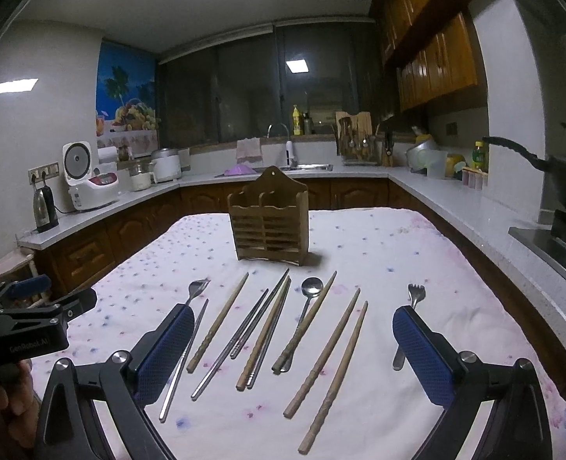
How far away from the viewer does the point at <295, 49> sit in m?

1.79

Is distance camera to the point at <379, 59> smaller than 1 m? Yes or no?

No.

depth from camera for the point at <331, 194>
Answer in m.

1.45

